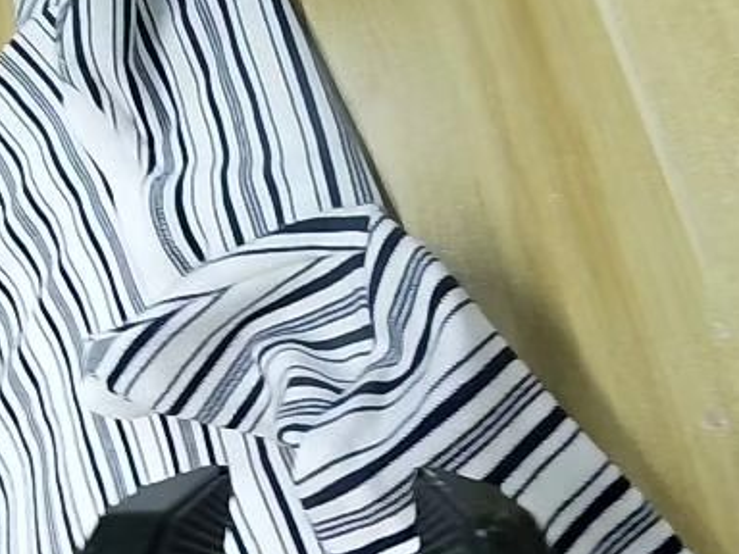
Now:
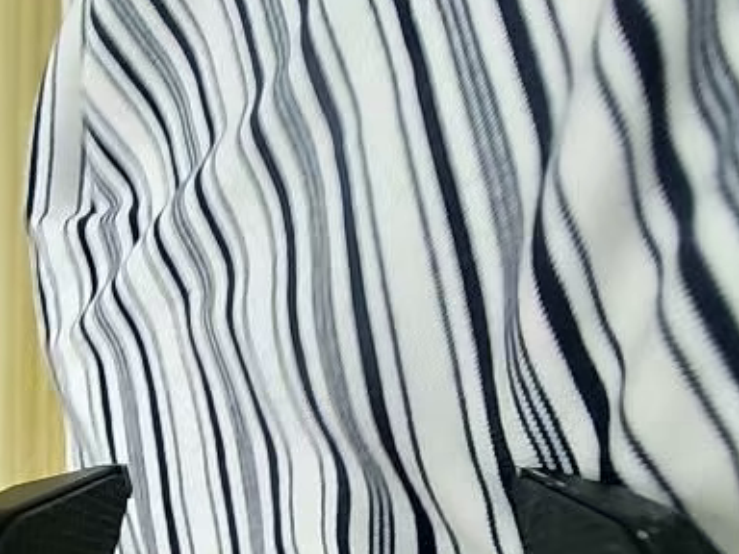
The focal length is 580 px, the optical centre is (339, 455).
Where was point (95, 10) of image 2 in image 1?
out of view
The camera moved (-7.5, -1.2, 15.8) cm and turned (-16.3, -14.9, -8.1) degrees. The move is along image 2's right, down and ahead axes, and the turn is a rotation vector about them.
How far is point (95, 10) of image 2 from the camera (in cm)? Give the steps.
Match in image 1: out of view, so can't triangulate
Depth by eye ≈ 17.8 cm
